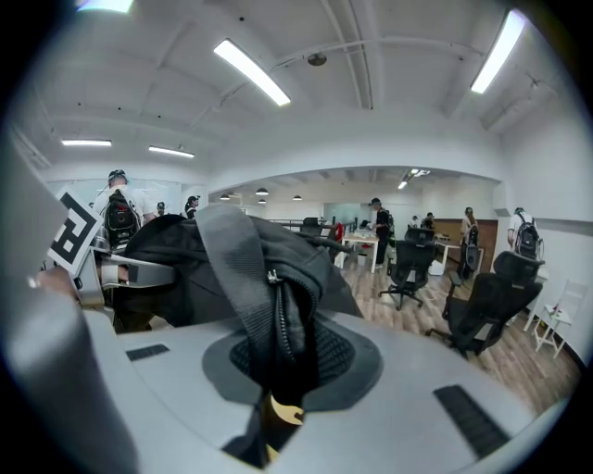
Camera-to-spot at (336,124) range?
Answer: It's roughly 2.50 m from the lens.
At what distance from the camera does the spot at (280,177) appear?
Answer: 3.39 m.
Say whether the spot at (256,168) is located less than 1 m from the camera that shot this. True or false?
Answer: False
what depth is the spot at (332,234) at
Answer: It's 2.88 m away.
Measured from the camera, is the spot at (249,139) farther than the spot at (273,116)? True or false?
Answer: True
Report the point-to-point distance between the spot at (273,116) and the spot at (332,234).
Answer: Looks like 3.32 m.
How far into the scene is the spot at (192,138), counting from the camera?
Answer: Depth: 3.11 m.
